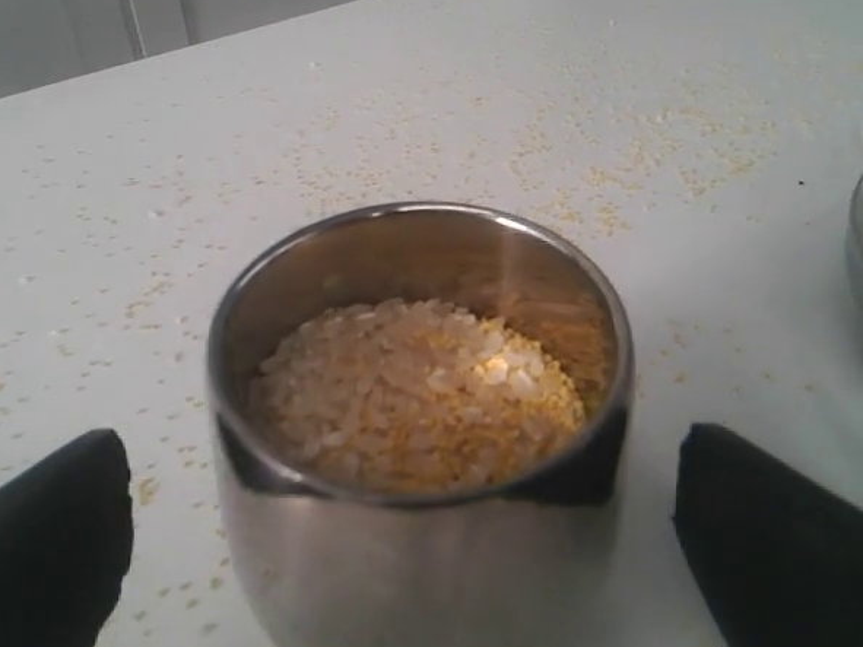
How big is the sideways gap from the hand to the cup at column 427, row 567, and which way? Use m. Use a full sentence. Relative to the jaws, the side-to-side position of the cup at column 427, row 567 is 0.003 m right.
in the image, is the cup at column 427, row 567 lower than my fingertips Yes.
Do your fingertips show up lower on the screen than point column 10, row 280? Yes.
